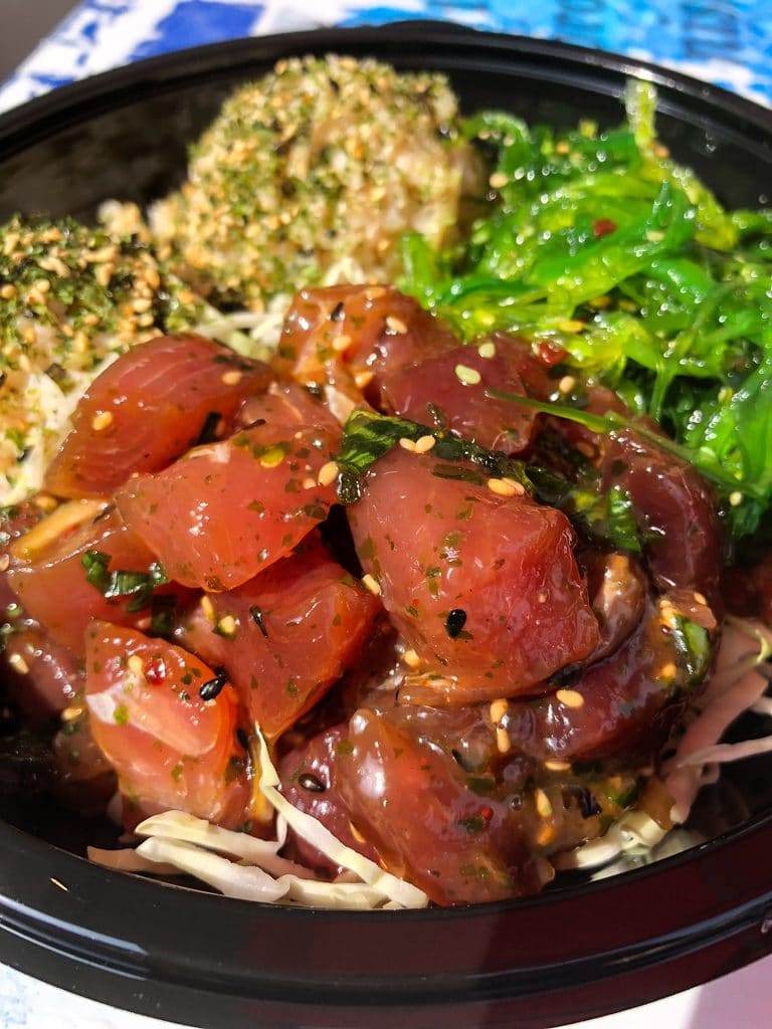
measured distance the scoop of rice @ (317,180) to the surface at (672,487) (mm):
92
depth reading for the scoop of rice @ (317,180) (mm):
208
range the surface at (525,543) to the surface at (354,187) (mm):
98
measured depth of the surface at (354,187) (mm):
207
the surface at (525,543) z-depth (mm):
138
